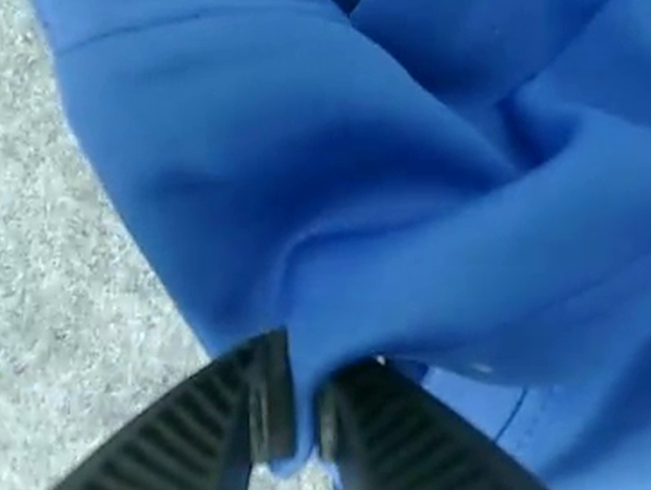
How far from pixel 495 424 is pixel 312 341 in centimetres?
4.6

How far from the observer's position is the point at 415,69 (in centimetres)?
14.4

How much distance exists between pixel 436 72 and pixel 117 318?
9.3 cm

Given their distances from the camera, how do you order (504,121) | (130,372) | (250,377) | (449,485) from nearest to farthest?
(449,485)
(250,377)
(504,121)
(130,372)

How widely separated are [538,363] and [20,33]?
0.416 ft

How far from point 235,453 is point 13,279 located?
0.338 ft

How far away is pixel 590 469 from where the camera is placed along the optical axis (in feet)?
0.502

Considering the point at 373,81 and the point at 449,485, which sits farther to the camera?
the point at 373,81

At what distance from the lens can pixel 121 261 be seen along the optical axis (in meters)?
0.184

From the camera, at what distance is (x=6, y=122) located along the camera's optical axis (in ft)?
0.592

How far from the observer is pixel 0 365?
19.6cm

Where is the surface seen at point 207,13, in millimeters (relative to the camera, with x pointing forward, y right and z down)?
(139, -20, -40)

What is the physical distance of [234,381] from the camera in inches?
4.68

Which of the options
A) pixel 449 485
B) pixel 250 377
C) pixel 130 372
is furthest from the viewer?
pixel 130 372

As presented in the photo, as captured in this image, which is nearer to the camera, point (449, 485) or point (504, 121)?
point (449, 485)

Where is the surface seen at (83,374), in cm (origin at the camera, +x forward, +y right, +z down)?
(19.2, -5.6, 3.0)

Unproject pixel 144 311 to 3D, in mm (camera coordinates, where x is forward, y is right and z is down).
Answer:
(185, -41, 15)

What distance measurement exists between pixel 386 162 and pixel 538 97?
3.0 cm

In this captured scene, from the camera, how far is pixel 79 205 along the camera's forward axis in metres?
0.182

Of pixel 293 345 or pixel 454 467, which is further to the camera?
pixel 293 345

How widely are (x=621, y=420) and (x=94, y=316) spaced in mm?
115

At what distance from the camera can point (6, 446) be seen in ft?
0.665

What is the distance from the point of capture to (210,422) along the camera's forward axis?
0.358ft
